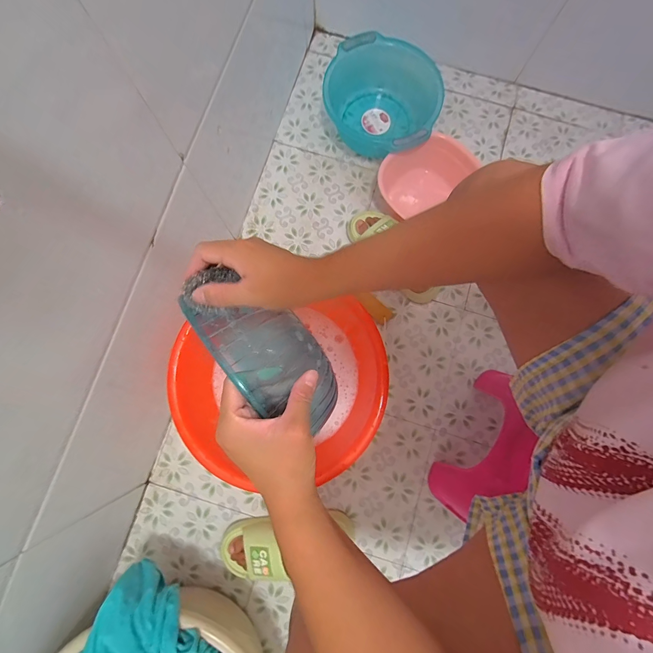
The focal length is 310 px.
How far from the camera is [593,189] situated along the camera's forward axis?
206 millimetres

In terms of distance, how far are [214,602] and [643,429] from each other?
789 millimetres

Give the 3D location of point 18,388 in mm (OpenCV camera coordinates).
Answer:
(-420, 85, 425)

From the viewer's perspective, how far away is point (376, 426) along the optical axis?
1.668 feet

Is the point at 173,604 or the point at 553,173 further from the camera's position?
the point at 173,604

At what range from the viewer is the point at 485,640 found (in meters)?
0.278

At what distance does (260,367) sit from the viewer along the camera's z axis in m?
0.265

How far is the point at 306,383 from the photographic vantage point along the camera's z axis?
0.885 ft

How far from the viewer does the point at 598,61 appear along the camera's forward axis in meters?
0.871

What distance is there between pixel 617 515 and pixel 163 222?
61.7cm

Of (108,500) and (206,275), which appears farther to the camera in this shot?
(108,500)

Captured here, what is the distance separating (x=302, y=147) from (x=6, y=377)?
32.24 inches

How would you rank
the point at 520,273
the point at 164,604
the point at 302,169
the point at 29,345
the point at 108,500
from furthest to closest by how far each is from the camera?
1. the point at 302,169
2. the point at 108,500
3. the point at 164,604
4. the point at 29,345
5. the point at 520,273

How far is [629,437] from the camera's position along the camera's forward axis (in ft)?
0.639

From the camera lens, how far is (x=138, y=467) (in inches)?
26.53

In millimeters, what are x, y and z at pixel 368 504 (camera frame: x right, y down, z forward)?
(95, 407, 712)

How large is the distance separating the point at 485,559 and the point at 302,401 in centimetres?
29.9

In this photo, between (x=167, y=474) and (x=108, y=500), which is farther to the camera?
(x=167, y=474)

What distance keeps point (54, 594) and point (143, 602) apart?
272 millimetres

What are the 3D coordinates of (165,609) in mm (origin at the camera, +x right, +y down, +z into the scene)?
(-265, 466, 514)

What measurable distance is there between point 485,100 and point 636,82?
1.319 feet

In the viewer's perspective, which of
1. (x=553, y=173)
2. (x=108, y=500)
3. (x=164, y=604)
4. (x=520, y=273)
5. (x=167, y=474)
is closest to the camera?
(x=553, y=173)

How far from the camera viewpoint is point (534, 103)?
90.3cm
